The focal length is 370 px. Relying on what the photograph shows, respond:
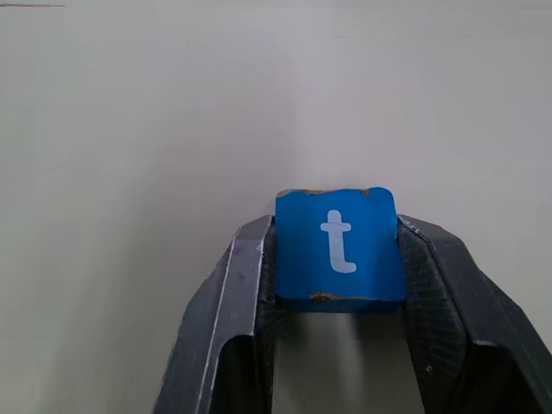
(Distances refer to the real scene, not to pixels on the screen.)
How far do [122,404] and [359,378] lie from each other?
5.7 centimetres

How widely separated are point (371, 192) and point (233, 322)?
2.20 inches

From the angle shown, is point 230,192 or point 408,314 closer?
point 408,314

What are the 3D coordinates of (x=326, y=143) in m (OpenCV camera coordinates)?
(0.017, -0.021, 0.126)

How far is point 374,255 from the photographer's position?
92 millimetres

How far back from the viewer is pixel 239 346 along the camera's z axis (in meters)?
0.062

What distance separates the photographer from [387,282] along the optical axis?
0.088m

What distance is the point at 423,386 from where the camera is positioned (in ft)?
0.241

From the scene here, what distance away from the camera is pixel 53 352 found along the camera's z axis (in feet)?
0.307

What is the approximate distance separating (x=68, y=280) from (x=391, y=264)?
0.285ft

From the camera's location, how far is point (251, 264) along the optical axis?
0.239ft

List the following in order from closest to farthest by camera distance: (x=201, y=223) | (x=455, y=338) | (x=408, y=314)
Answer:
(x=455, y=338)
(x=408, y=314)
(x=201, y=223)

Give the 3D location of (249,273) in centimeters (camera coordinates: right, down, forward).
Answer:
(-0.5, 1.3, 7.1)

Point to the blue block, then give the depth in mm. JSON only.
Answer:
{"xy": [338, 246], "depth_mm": 93}

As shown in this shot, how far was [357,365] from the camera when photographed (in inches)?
3.68

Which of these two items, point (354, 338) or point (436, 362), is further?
point (354, 338)

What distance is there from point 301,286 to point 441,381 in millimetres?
35

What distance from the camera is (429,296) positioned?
71 mm
